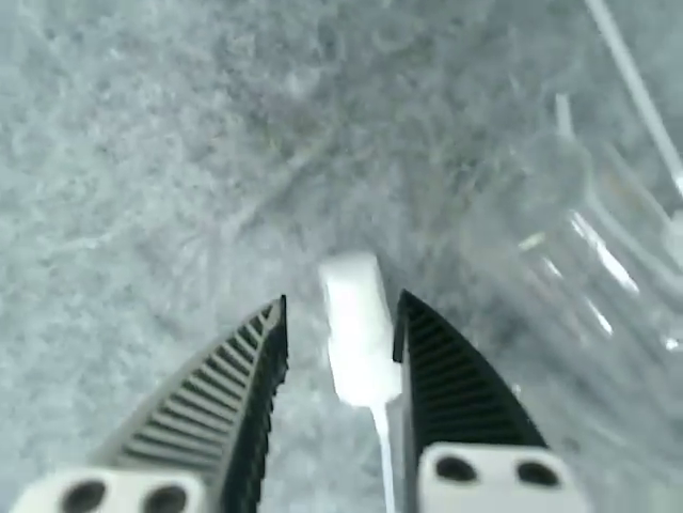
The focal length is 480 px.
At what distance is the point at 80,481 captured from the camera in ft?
0.24

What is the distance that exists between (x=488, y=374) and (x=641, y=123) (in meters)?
0.09

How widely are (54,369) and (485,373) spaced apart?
140mm

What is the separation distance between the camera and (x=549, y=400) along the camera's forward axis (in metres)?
0.16

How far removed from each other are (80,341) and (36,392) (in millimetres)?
28

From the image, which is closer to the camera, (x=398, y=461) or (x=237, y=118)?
(x=237, y=118)

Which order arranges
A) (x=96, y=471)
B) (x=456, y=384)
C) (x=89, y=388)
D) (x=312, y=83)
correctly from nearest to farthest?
(x=96, y=471), (x=456, y=384), (x=312, y=83), (x=89, y=388)

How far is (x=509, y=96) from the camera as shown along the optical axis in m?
0.13

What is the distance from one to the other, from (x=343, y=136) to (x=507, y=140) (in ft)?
0.15

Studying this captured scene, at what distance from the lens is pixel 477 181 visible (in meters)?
0.14

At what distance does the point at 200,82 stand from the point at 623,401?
16.3cm

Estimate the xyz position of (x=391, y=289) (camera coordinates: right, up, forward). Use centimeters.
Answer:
(1.5, -0.8, 14.8)

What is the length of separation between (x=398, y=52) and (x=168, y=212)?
79mm

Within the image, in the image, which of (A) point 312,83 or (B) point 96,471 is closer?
(B) point 96,471

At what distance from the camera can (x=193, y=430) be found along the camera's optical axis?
8.7 centimetres

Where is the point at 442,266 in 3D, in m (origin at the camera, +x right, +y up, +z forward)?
(0.030, -0.001, 0.145)

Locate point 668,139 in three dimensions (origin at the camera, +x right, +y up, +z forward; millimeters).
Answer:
(90, 34, 133)

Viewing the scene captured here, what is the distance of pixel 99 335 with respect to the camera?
6.16 inches

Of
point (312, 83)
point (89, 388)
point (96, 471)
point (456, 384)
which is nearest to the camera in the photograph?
point (96, 471)

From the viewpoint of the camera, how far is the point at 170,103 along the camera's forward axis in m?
0.13

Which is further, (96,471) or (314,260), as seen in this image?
(314,260)

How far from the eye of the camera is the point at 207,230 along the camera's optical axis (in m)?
0.14

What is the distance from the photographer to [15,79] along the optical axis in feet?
0.44
